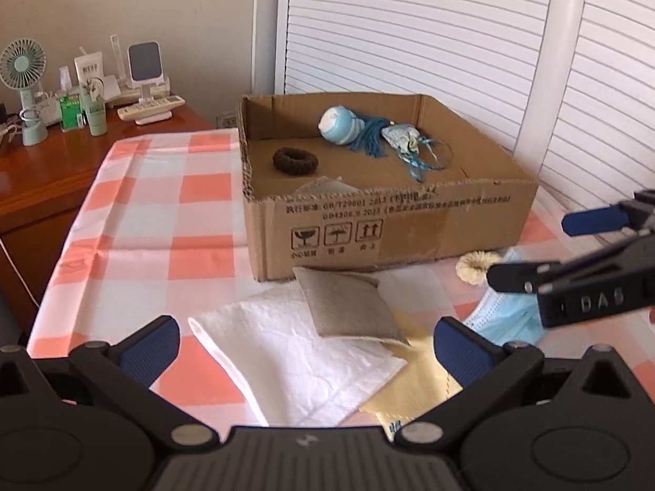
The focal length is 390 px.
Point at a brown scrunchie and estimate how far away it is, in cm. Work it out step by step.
Position in the image: (295, 162)
Opposite edges: (273, 157), (317, 167)
Apparent size = sqrt((317 - 273)^2 + (167 - 157)^2) = 45 px
Actual size ≈ 4.6 cm
Distance = focal length * actual size / apparent size = 390 * 4.6 / 45 = 39.9 cm
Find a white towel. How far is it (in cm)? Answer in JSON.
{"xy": [295, 377], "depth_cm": 21.3}
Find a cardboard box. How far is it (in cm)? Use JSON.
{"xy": [475, 204], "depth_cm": 28.7}
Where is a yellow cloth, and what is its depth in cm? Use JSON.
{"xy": [423, 384], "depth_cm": 21.8}
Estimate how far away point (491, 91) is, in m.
0.55
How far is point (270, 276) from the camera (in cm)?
28.7
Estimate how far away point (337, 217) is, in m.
0.27
